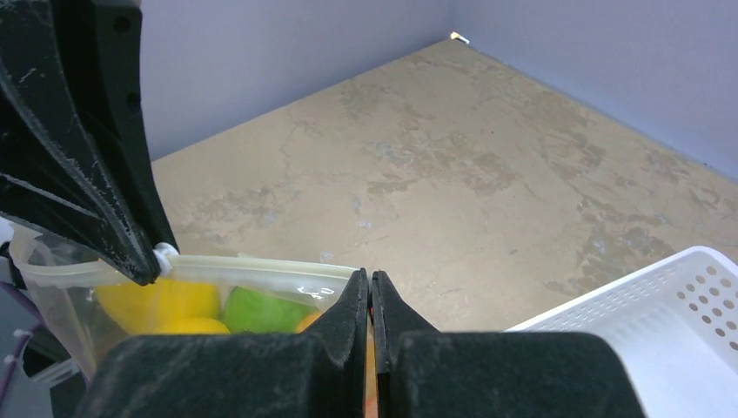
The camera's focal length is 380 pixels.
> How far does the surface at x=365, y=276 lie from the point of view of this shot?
14.0 cm.
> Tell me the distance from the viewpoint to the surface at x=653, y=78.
58.0 cm.
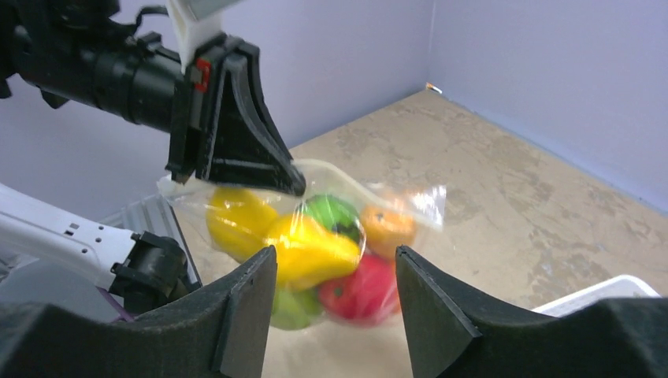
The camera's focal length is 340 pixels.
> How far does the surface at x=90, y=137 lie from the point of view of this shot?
59.3 cm.
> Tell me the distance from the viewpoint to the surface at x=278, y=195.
30.6 cm.
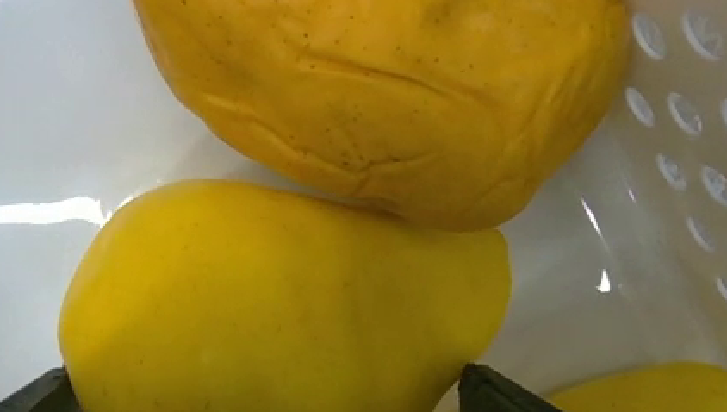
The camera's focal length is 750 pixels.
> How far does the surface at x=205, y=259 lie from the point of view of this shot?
11.9 cm.
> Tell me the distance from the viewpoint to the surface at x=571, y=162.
17.4 cm.
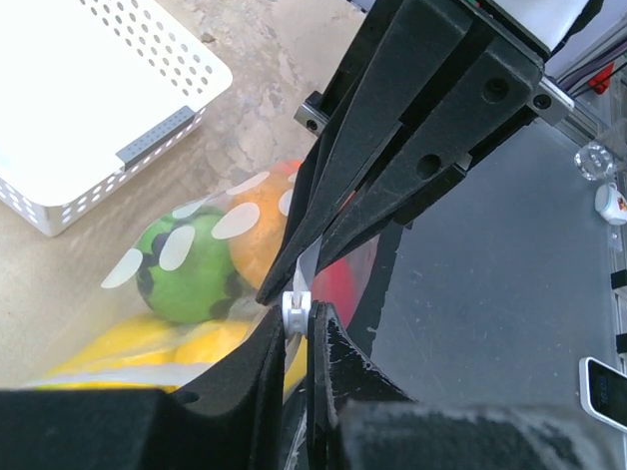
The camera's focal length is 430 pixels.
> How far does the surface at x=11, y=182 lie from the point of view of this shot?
28.6 cm.
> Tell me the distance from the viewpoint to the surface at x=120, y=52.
44.9 cm.
